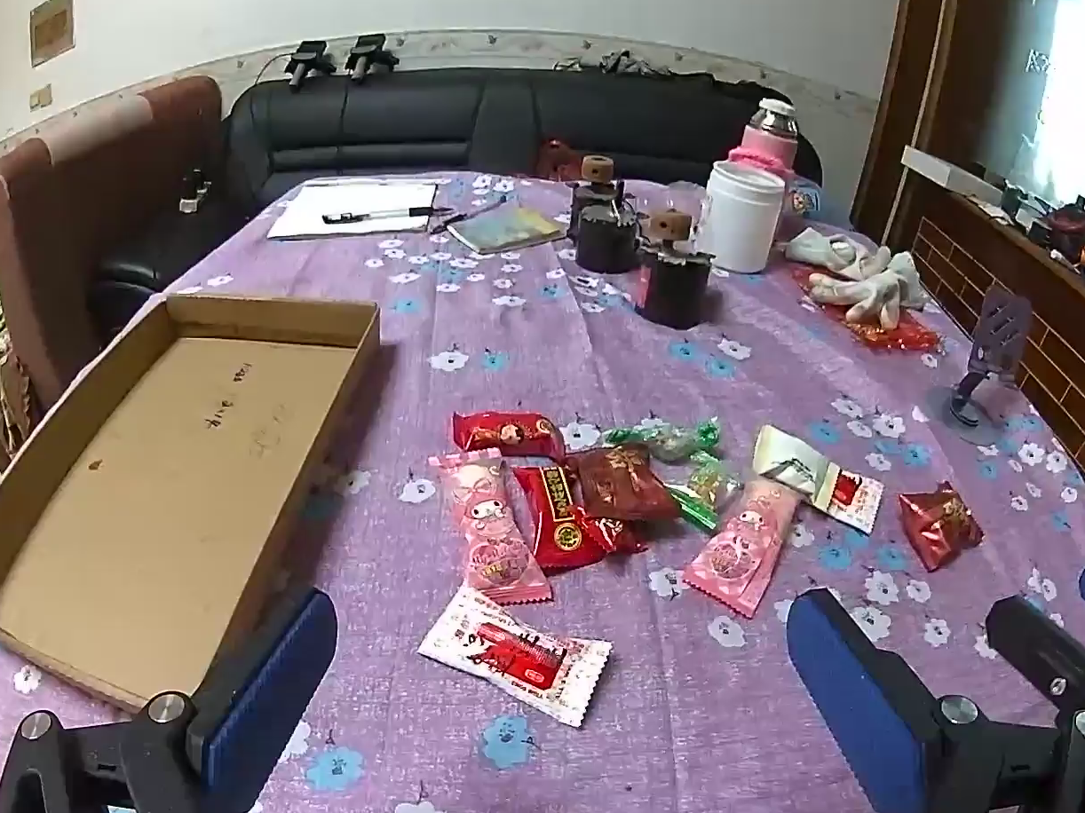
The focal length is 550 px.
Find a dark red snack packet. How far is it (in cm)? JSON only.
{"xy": [523, 434], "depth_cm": 31.1}
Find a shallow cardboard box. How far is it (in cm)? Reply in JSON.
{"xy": [123, 550], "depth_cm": 22.3}
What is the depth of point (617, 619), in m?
0.243
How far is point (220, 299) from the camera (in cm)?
35.8
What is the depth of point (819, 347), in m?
0.425
